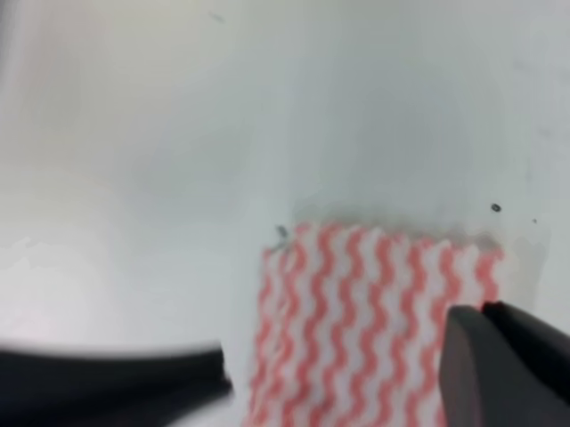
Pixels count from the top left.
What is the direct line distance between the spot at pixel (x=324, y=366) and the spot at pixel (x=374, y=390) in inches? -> about 1.0in
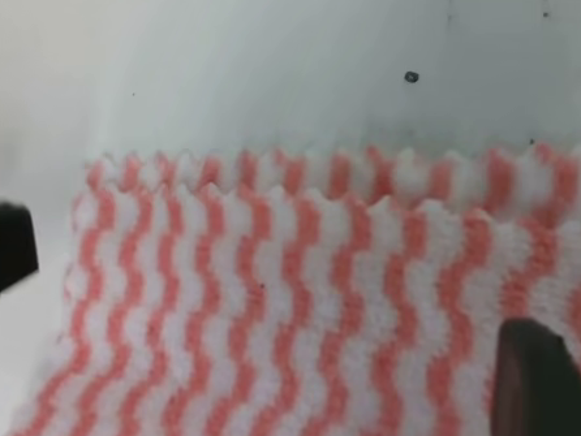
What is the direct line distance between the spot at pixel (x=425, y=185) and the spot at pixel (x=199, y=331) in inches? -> about 2.9in
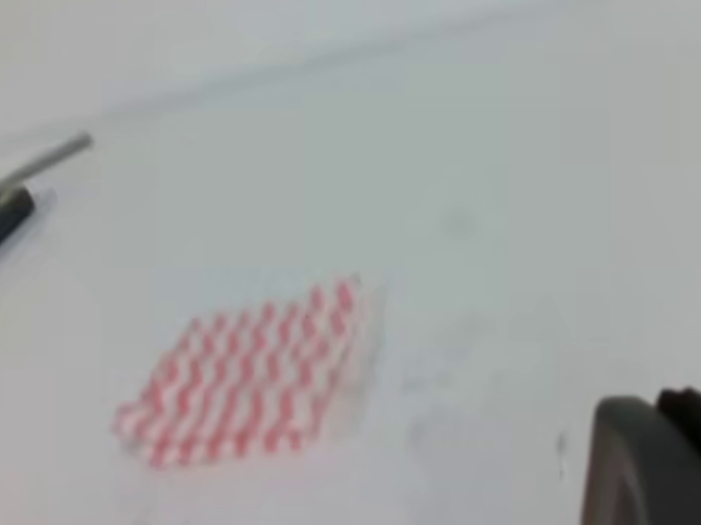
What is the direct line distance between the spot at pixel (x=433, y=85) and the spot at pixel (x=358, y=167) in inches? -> about 4.2in
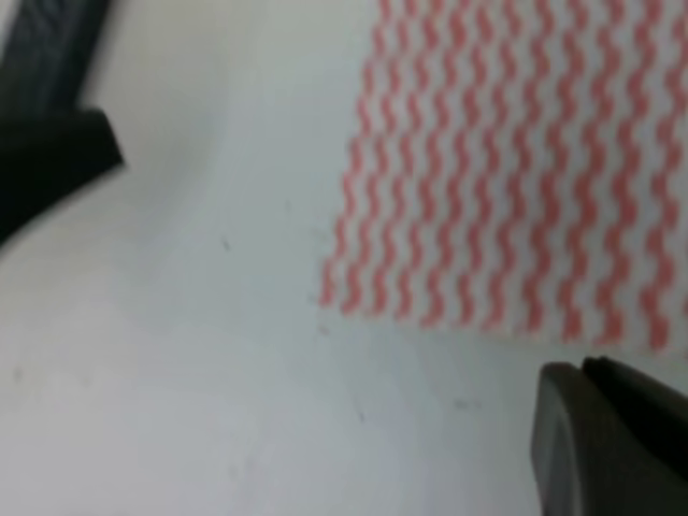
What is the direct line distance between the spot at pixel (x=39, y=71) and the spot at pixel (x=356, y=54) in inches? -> about 9.7in
